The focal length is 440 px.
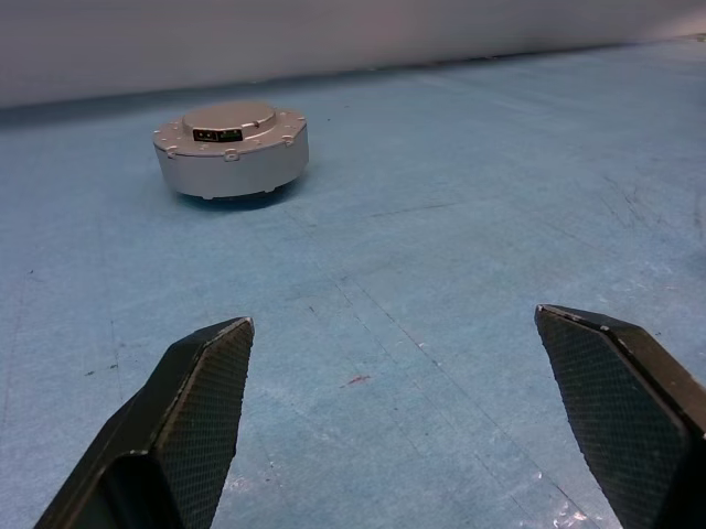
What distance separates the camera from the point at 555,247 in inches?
8.95

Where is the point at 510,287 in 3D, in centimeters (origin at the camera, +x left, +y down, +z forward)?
(-7.2, 1.0, 20.1)

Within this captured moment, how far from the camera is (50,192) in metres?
0.281

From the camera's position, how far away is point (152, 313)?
186 millimetres

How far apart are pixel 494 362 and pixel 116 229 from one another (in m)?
0.210

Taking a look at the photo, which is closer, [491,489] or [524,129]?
[491,489]

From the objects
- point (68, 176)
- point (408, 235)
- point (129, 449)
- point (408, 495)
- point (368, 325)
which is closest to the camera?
point (129, 449)

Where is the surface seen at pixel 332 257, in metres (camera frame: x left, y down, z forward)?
(0.011, -0.004, 0.219)

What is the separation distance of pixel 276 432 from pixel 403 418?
1.63 inches

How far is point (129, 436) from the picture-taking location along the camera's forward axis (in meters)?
0.063

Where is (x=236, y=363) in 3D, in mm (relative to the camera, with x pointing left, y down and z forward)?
(26, 21, 95)

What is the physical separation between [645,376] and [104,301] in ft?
0.658

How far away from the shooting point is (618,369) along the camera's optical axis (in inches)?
2.87

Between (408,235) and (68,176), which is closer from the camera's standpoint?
(408,235)

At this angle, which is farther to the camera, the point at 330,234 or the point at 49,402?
the point at 330,234

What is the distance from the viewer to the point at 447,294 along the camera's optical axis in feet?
0.644

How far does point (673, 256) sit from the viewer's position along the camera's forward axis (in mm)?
216

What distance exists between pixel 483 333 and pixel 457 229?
0.263ft

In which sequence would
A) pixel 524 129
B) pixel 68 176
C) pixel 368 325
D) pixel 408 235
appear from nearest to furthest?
pixel 368 325 < pixel 408 235 < pixel 68 176 < pixel 524 129

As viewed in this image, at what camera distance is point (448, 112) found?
0.418 m

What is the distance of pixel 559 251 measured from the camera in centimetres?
22.3

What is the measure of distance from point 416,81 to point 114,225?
39.8 cm

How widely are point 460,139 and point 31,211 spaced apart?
1.007 ft
